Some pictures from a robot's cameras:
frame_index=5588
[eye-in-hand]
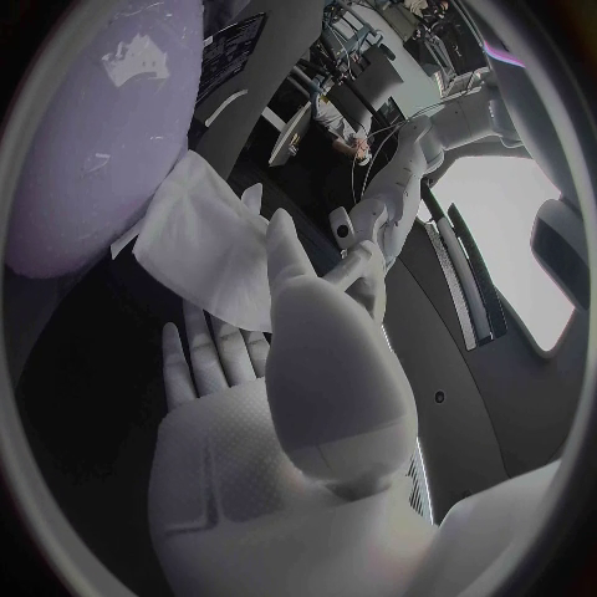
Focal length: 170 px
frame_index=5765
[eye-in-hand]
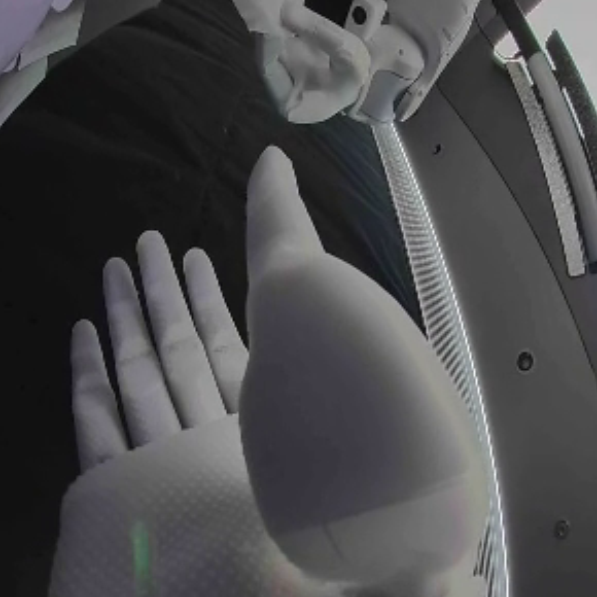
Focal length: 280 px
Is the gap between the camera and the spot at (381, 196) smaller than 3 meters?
Yep.

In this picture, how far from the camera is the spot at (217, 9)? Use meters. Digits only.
1.30

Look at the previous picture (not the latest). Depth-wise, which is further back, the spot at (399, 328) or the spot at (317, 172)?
spot at (317, 172)

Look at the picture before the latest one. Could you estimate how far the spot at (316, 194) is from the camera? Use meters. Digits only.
2.38

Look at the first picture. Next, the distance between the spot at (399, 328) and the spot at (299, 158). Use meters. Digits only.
2.19

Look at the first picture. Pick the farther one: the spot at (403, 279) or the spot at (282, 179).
spot at (282, 179)

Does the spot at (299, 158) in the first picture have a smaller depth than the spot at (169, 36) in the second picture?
Nope.

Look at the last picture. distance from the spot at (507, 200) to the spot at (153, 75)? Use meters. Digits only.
1.92

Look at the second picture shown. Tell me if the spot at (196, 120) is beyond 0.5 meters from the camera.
Yep.

